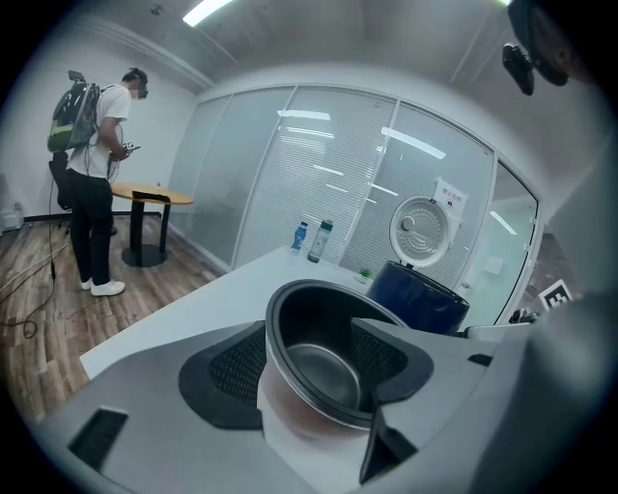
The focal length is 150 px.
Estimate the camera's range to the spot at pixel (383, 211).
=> ~43.4 inches
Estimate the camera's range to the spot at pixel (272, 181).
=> ~53.6 inches
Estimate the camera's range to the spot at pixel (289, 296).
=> ~7.8 inches
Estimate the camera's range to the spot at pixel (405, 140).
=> ~37.6 inches
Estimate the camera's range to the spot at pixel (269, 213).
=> ~55.5 inches
